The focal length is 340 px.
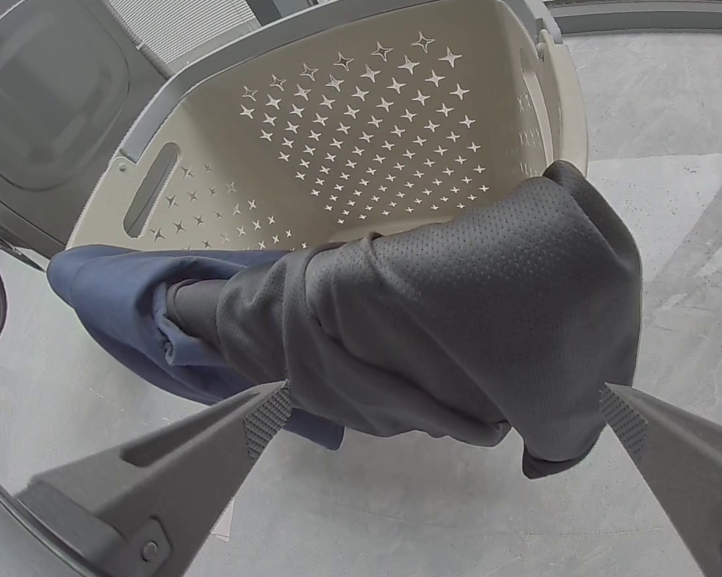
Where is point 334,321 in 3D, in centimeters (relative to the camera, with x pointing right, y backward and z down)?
(-1.0, -12.5, 1.2)

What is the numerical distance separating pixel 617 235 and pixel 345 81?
308 millimetres

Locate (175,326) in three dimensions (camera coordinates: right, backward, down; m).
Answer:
(-0.107, -0.190, 0.025)

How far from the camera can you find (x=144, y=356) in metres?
0.228

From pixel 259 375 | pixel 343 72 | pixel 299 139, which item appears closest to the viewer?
pixel 259 375

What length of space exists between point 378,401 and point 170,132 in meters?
0.353

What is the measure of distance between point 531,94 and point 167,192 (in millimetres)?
364

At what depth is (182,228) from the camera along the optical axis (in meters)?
0.358

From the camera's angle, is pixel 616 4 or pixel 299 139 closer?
pixel 299 139

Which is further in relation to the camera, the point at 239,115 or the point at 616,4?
the point at 616,4

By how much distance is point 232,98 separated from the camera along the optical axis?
0.336m

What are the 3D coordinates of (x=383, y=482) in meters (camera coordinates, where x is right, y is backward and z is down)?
(0.020, -0.415, 0.251)

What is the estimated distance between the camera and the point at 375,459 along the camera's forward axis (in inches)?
16.97

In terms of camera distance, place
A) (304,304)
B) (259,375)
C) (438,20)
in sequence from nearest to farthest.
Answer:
(304,304) < (259,375) < (438,20)

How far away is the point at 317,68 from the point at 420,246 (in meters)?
0.288

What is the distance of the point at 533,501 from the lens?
12.91 inches

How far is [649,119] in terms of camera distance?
393 millimetres

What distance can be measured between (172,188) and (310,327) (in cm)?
30.3

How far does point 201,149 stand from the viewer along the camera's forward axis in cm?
36.3

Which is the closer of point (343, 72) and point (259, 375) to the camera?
point (259, 375)

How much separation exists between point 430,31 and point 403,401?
27.9 centimetres

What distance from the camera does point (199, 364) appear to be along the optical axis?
21.0cm

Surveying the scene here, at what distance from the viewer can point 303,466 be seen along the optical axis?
47.2cm
